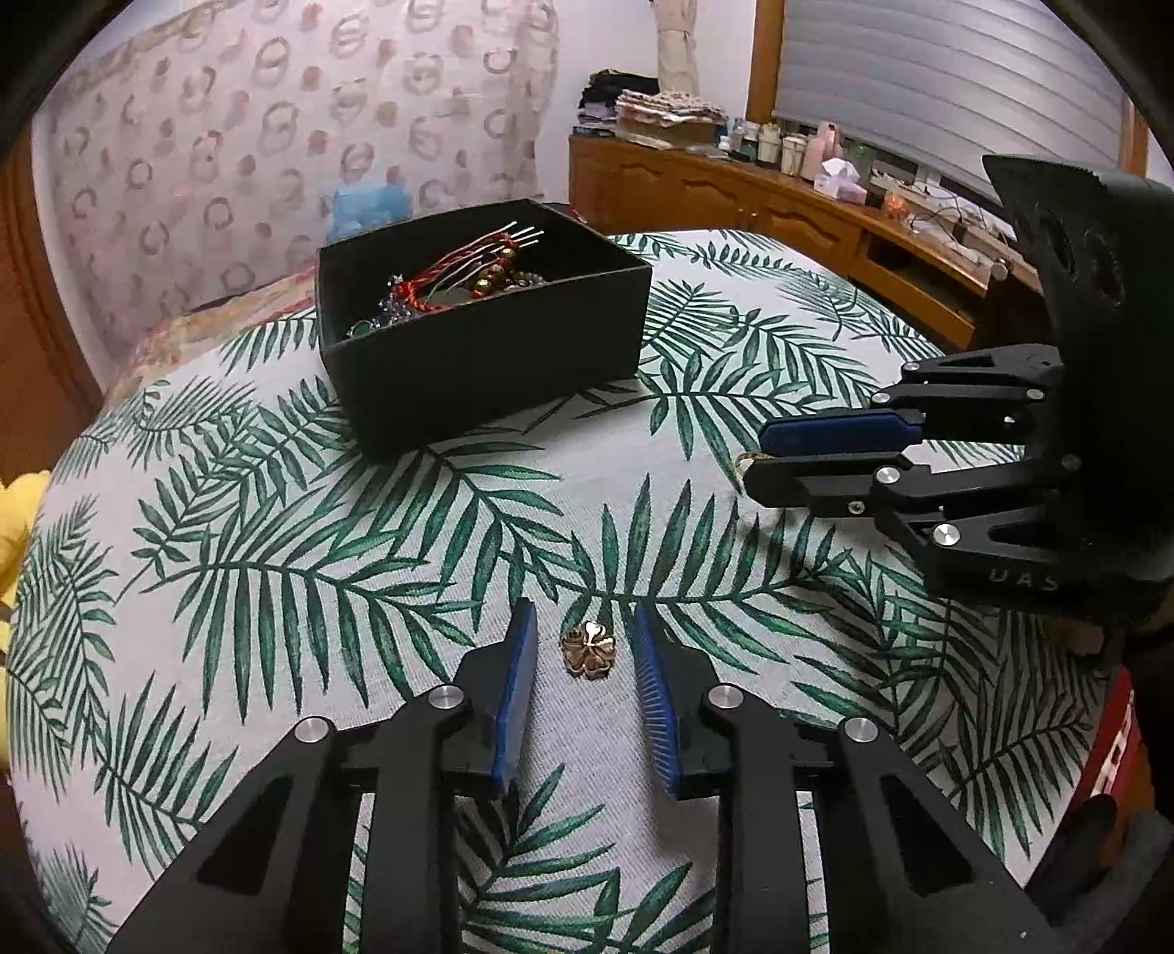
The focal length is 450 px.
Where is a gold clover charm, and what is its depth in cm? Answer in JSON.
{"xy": [589, 646], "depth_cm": 12.2}
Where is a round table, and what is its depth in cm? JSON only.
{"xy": [221, 514], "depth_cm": 14.5}
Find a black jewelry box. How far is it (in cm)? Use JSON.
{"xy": [481, 327], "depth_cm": 14.4}
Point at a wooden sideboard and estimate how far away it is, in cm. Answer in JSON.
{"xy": [808, 221], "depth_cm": 99.2}
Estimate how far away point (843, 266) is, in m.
0.969
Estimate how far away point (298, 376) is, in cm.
20.2
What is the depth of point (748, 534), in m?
0.154
